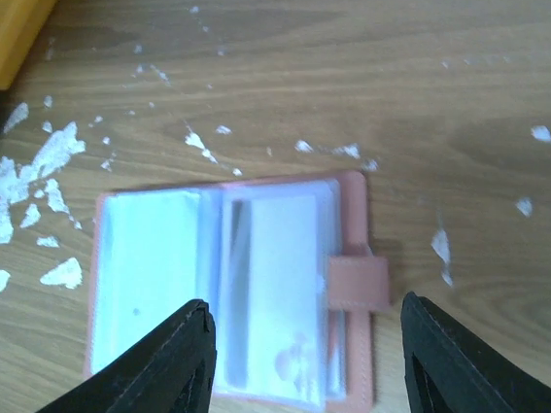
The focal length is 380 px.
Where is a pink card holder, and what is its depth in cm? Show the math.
Pixel: (271, 250)
Edge pixels: (230, 396), (249, 181)
Span in pixels = √((249 − 230)² + (396 − 181)²) = 216 px
Actual span ≈ 10.1 cm
Distance from the camera = focal length × actual span / span in pixels = 380 × 10.1 / 216 = 17.8 cm
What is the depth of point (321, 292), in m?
0.160
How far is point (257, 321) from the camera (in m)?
0.171
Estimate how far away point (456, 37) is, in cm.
17.5
